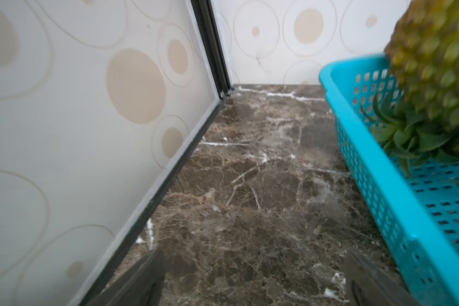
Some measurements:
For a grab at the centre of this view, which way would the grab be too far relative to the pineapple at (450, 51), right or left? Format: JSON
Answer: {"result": "left"}
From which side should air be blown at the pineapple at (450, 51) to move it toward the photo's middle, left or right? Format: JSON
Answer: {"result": "right"}
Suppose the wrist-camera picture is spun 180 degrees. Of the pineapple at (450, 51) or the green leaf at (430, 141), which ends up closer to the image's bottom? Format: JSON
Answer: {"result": "the pineapple"}
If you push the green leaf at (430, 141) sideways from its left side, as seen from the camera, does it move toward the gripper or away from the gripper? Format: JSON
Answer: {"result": "away from the gripper"}
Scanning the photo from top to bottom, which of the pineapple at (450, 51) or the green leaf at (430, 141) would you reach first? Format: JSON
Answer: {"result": "the pineapple"}
